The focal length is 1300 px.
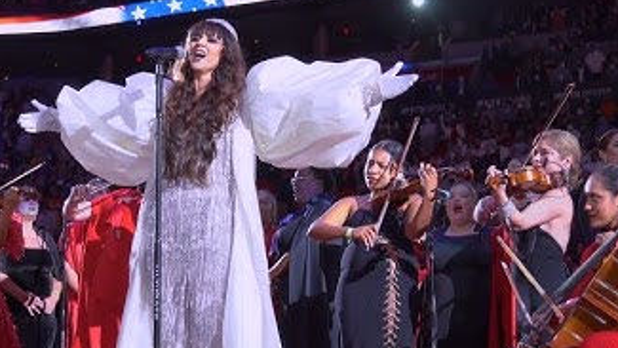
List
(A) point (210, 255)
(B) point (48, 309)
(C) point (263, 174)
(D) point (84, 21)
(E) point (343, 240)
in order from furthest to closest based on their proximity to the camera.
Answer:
(D) point (84, 21)
(C) point (263, 174)
(B) point (48, 309)
(E) point (343, 240)
(A) point (210, 255)

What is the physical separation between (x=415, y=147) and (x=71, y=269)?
45.0 feet

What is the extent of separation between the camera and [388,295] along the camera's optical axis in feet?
19.8

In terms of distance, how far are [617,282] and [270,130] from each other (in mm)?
1522

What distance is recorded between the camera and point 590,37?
21.2m

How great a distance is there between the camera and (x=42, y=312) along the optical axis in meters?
7.89

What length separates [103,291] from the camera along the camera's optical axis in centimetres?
597

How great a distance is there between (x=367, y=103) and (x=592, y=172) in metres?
1.09

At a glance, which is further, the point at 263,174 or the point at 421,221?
the point at 263,174

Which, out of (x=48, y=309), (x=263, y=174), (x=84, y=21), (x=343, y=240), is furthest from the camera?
(x=84, y=21)

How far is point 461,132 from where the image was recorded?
19099mm

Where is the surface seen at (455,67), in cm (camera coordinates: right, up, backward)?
(262, 191, -2336)

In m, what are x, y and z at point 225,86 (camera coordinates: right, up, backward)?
(-0.33, 0.35, -5.12)

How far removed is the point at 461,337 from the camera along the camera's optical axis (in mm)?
6393

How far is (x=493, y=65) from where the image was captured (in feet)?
69.8

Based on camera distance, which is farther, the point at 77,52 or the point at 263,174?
the point at 77,52

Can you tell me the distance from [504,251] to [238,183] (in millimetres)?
1476

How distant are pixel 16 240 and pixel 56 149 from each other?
18.1 m

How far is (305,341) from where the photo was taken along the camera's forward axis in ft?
24.3

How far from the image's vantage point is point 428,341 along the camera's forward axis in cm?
619

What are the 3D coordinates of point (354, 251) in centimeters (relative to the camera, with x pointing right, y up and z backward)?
(21, -37, -611)

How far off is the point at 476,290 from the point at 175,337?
6.25ft

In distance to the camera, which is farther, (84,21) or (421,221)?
(84,21)
